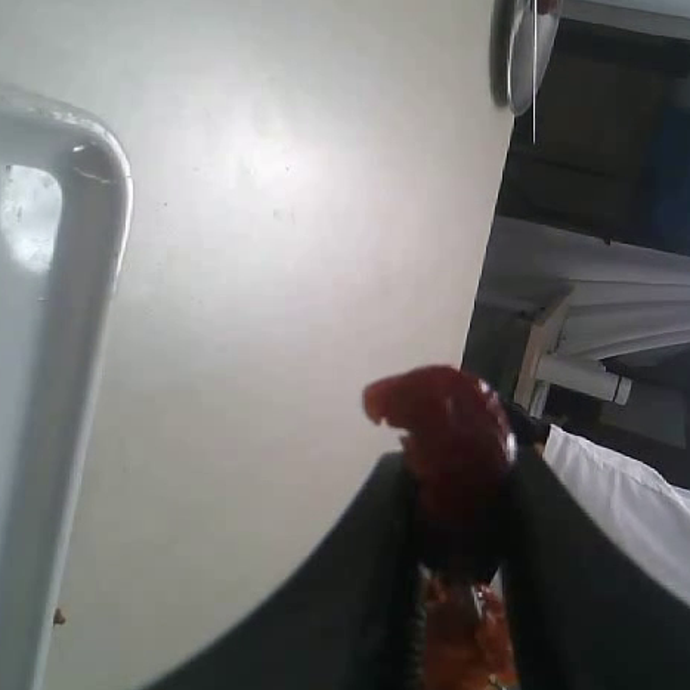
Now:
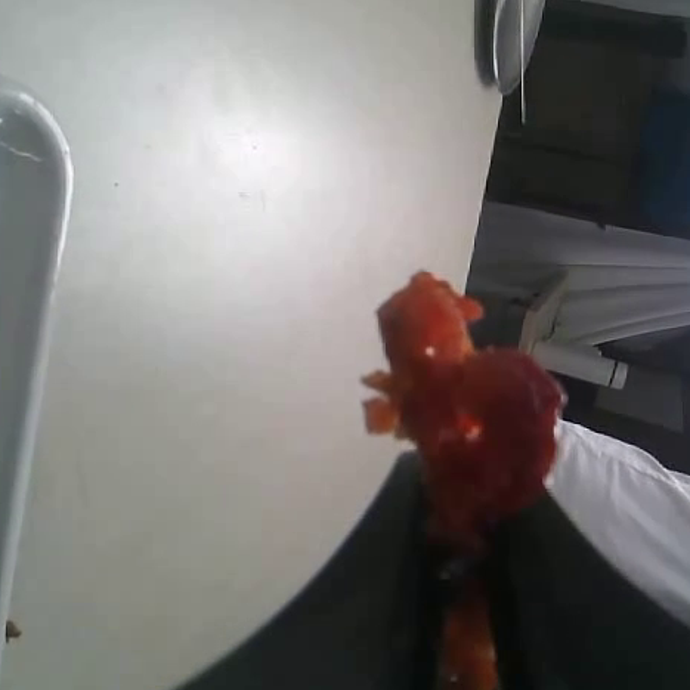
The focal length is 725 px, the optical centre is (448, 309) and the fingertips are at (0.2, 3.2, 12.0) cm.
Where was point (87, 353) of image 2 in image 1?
[135, 359]
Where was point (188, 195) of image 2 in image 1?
[227, 214]
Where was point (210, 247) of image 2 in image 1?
[244, 262]
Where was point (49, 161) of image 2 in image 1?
[114, 184]
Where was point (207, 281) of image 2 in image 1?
[240, 293]
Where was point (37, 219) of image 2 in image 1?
[102, 236]
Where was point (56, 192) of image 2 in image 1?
[118, 212]
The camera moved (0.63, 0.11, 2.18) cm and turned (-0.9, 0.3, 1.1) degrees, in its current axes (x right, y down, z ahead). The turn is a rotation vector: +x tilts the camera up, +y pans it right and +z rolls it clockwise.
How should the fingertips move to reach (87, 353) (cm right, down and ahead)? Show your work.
In image 1: (135, 359)
Lens distortion: small
With the camera's turn undone = (135, 359) rotated by (0.9, -0.3, -1.1) degrees = (132, 354)
Shift in x = 132 − 87 = 45 px
Pixels from centre = 132 − 448 = -316 px
Depth = (focal length × move right − pixels from centre × move ahead) / shift = (725 × 0.63 − (-316) × 2.18) / 45 = (456.75 − (-688.88)) / 45 = 1145.63 / 45 = 25.5 cm
Right of the camera ≈ -12.6 cm
Down from the camera ≈ 1.5 cm
Offset = (right, down, depth) − fingertips = (-12.6, 1.5, 25.5) − (0.2, 3.2, 12.0) = (-12.8, -1.7, 13.5) cm
Between the fingers? no
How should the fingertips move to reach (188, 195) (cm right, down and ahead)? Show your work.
In image 1: (227, 214)
Lens distortion: small
With the camera's turn undone = (227, 214) rotated by (0.9, -0.3, -1.1) degrees = (220, 207)
Shift in x = 220 − 188 = 32 px
Pixels from centre = 220 − 448 = -228 px
Depth = (focal length × move right − pixels from centre × move ahead) / shift = (725 × 0.63 − (-228) × 2.18) / 32 = (456.75 − (-497.04)) / 32 = 953.79 / 32 = 29.8 cm
Right of the camera = (x − centre x) × depth / focal length = (188 − 448) × 29.8 / 725 = -10.7 cm
Down from the camera = (y − centre y) × depth / focal length = (195 − 309) × 29.8 / 725 = -4.7 cm
Offset = (right, down, depth) − fingertips = (-10.7, -4.7, 29.8) − (0.2, 3.2, 12.0) = (-10.9, -7.9, 17.8) cm
Between the fingers? no
